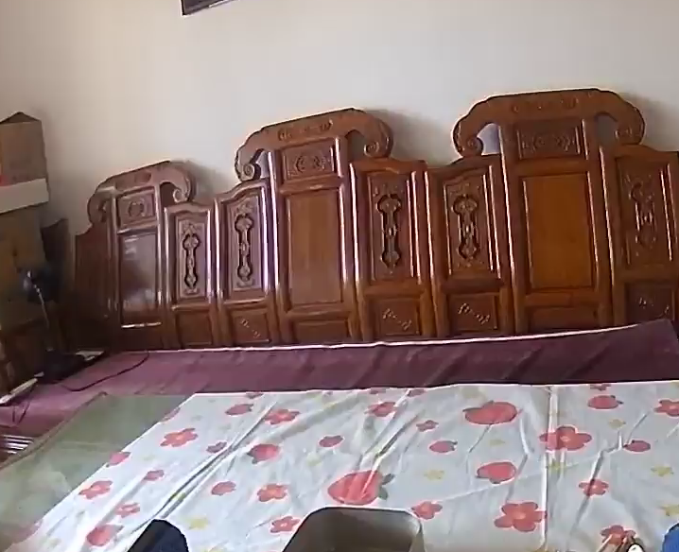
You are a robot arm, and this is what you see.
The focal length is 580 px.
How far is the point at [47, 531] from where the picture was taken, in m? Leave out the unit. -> 0.686
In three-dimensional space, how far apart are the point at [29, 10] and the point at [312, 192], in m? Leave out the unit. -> 1.701
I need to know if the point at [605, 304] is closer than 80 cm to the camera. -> no
